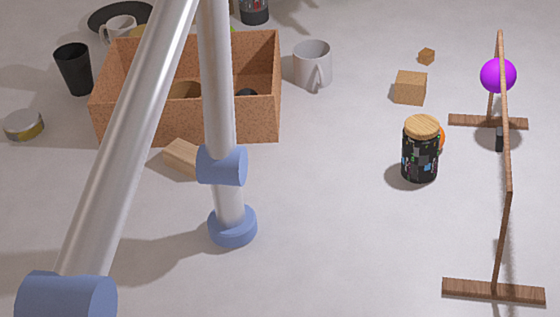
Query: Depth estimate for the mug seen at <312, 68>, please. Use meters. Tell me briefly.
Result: Somewhere near 1.59 m.
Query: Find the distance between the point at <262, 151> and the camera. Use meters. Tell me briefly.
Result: Maybe 1.47 m.
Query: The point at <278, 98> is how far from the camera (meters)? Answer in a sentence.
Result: I'd estimate 1.53 m.
